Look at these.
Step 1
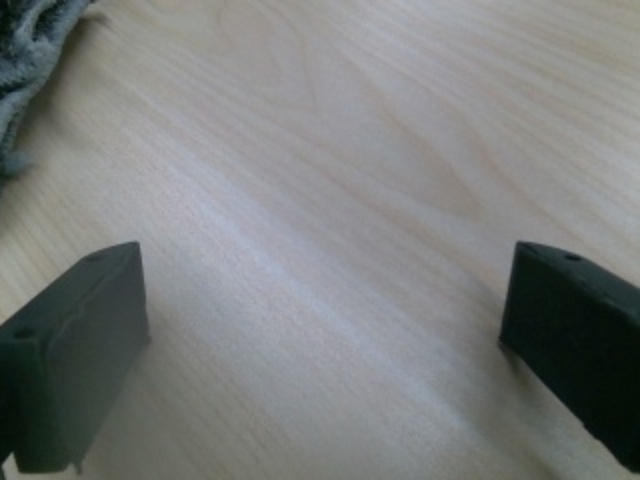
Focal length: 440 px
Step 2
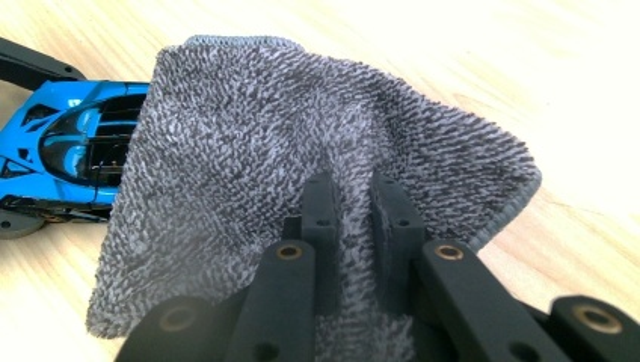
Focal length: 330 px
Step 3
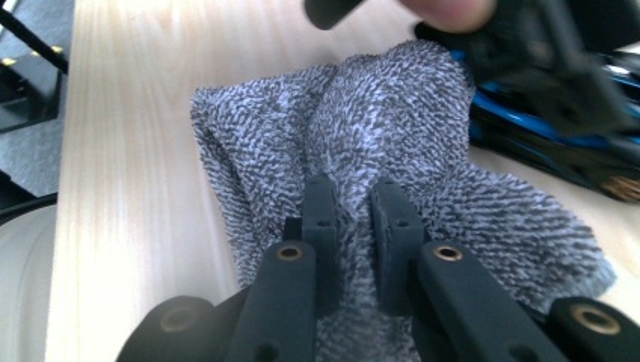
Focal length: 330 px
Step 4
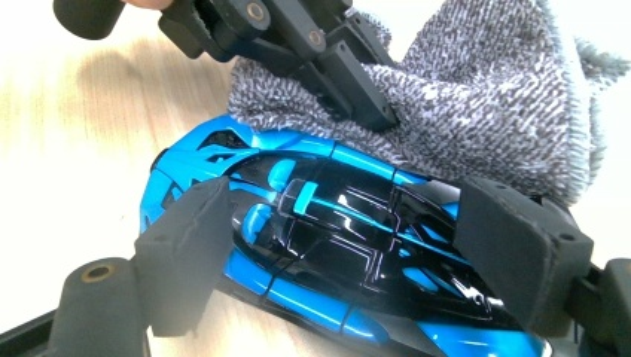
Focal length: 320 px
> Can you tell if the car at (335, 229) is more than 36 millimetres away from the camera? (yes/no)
Yes
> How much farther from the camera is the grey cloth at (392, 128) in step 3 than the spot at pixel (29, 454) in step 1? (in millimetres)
41 millimetres
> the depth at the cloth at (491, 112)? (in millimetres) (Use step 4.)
About 105 millimetres
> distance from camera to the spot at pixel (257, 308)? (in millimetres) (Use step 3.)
About 54 millimetres
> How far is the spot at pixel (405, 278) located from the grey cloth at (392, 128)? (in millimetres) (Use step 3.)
About 45 millimetres
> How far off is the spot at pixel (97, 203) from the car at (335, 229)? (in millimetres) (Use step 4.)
About 106 millimetres
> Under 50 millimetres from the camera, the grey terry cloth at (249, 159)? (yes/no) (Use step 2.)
No
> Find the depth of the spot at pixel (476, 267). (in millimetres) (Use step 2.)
About 65 millimetres
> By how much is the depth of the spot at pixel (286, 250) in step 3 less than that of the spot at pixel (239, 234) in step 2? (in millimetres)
30 millimetres
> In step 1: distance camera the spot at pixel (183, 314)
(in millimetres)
About 103 millimetres
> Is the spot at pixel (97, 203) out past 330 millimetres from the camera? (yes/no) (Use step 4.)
No
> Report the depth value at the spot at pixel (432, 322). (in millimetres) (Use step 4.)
About 82 millimetres
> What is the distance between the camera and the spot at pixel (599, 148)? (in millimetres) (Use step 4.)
About 100 millimetres
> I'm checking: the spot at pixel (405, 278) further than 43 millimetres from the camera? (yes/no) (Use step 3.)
Yes
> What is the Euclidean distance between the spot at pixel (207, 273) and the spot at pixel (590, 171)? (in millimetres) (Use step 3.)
About 183 millimetres
